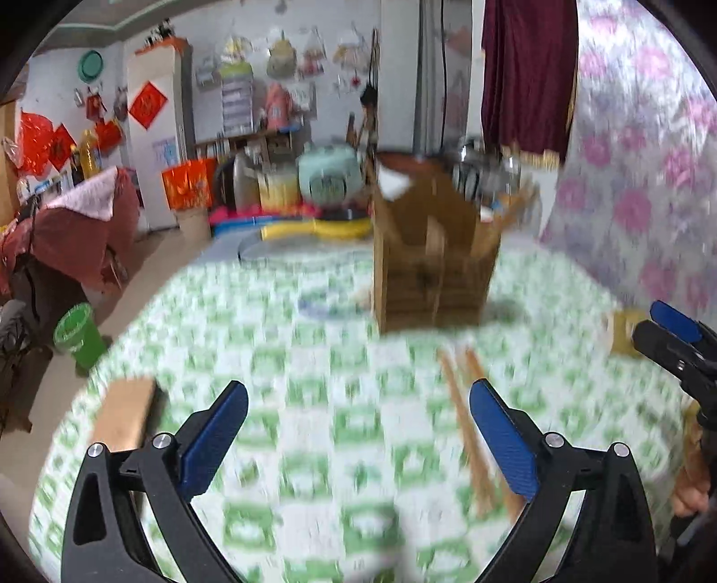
What depth does the camera see the green-and-white checked cloth located at [341, 431] at (m)?
=> 0.232 metres.
I want to know how far the spot at [424, 403] is from the camera. Measure in m.
=> 0.260 metres.
Can you tell if the spot at [351, 525] is more than 0.09 metres away from the camera?
=> Yes.
Which of the spot at [281, 211] and the spot at [219, 292] is at the greater distance from the camera?
=> The spot at [281, 211].
What's the straight distance from the green-and-white checked cloth located at [341, 431] over to the spot at [427, 396] (m)?
=> 0.096 metres.
Quick check: how far is the spot at [351, 525] from the spot at [495, 344] (m)?
=> 0.278 metres.
what depth is the spot at [495, 344] at
Measure in m.
=> 0.331 metres.
